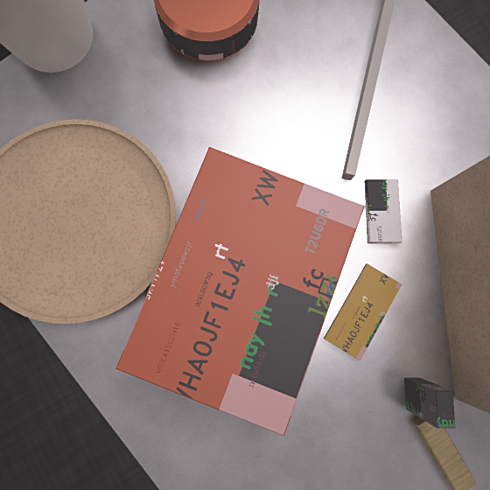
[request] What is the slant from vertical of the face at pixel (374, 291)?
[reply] Roughly 90°
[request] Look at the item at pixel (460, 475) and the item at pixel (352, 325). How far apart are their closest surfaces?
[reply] Roughly 6 centimetres
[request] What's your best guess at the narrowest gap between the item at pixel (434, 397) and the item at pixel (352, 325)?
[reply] Roughly 4 centimetres
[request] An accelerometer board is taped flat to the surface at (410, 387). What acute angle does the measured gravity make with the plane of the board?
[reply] Roughly 0°
